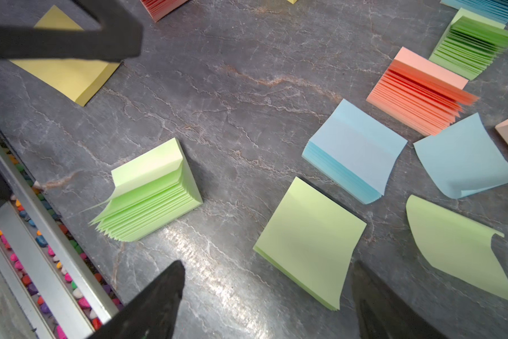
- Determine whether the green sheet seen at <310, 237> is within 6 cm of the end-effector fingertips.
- No.
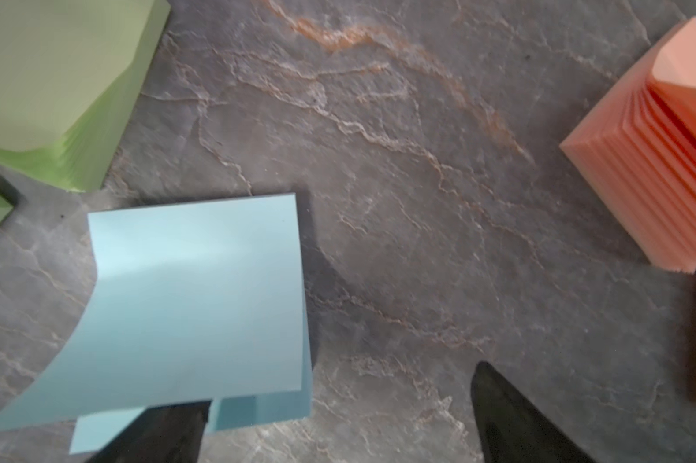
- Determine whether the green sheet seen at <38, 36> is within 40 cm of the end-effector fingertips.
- Yes.
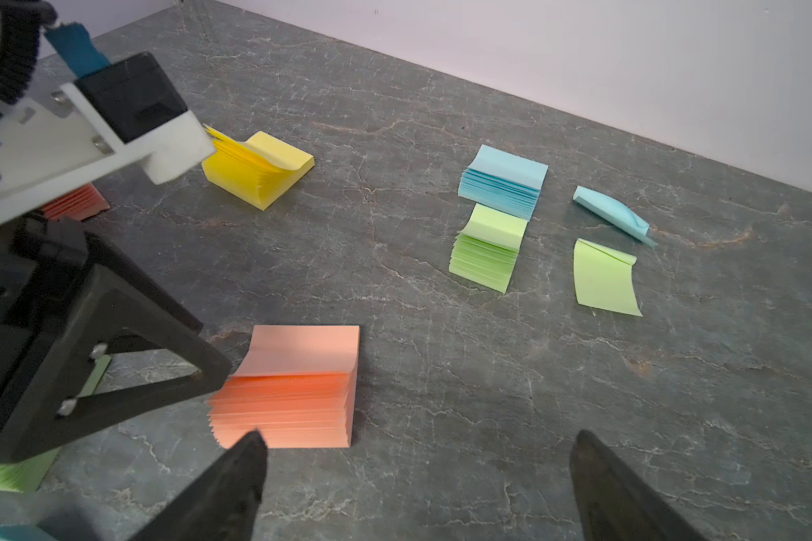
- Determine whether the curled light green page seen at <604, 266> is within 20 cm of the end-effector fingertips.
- No.
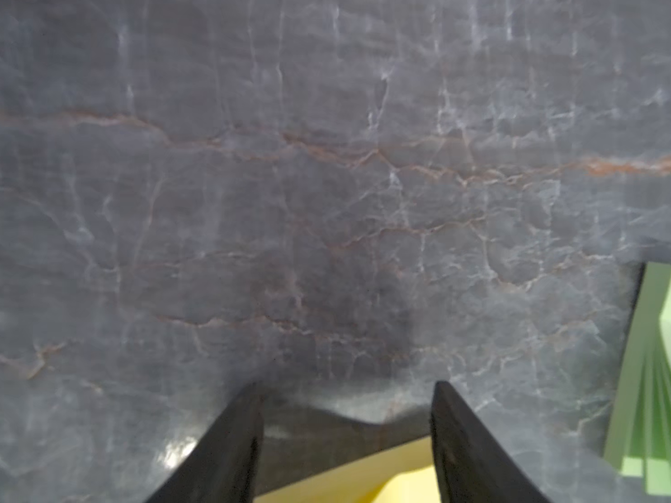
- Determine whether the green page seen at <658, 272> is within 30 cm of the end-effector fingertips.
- Yes.
